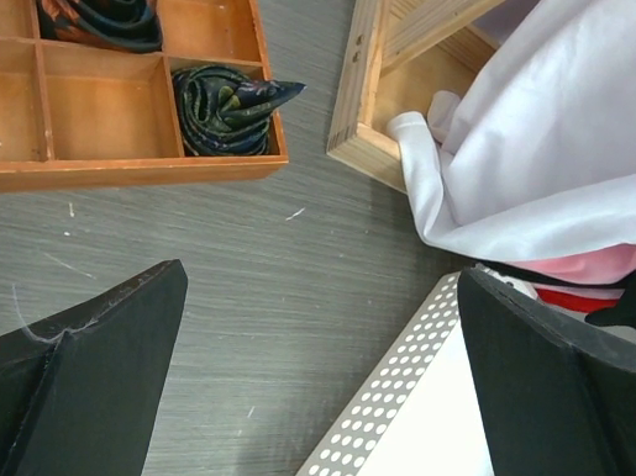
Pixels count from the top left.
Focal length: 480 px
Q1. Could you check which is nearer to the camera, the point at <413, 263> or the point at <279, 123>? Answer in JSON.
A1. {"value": "point at <279, 123>"}

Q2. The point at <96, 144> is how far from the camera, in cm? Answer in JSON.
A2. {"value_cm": 36.1}

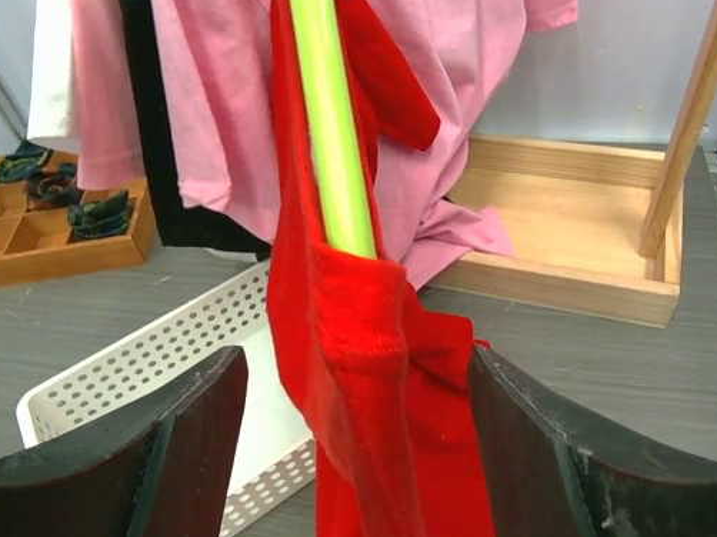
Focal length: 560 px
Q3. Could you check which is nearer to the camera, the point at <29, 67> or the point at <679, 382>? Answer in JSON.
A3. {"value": "point at <679, 382>"}

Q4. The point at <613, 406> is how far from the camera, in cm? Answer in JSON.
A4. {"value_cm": 51.7}

